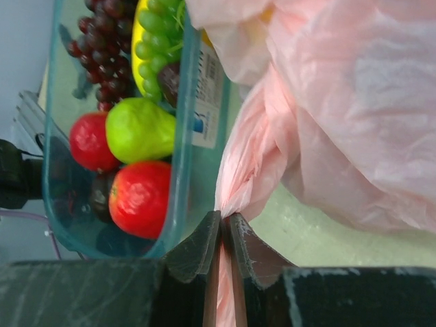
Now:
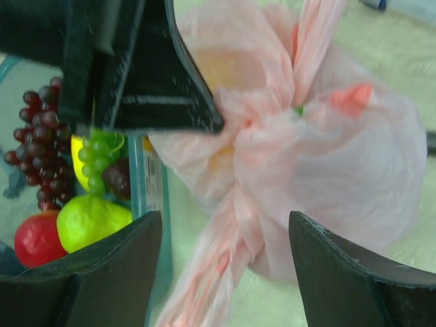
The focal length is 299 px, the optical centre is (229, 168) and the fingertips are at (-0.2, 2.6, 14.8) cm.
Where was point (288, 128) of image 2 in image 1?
out of view
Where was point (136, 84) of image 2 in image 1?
out of view
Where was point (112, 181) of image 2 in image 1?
[166, 82]
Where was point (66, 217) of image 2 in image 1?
[114, 117]
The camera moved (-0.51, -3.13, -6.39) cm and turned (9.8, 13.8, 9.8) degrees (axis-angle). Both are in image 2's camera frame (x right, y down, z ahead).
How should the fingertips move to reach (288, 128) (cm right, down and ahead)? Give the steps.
In image 1: out of view, so can't triangulate
Depth ≈ 17.2 cm
Right of the camera = (x - centre x) * depth / focal length = (288 - 229) * 17.2 / 299 = 3.4 cm
Down from the camera = (y - centre y) * depth / focal length = (128 - 168) * 17.2 / 299 = -2.3 cm
From the fingertips = (right, down, depth) - fingertips = (3.4, -2.3, 17.2) - (-0.2, 2.6, 14.8) = (3.6, -4.9, 2.4) cm
Between the fingers? no
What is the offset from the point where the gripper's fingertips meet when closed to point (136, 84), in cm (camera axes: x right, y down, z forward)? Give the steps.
In image 1: out of view, so can't triangulate
Depth ≈ 16.2 cm
Right of the camera = (x - centre x) * depth / focal length = (136 - 229) * 16.2 / 299 = -5.0 cm
Down from the camera = (y - centre y) * depth / focal length = (84 - 168) * 16.2 / 299 = -4.6 cm
From the fingertips = (right, down, depth) - fingertips = (-5.0, -4.6, 16.2) - (-0.2, 2.6, 14.8) = (-4.8, -7.2, 1.4) cm
Between the fingers? no
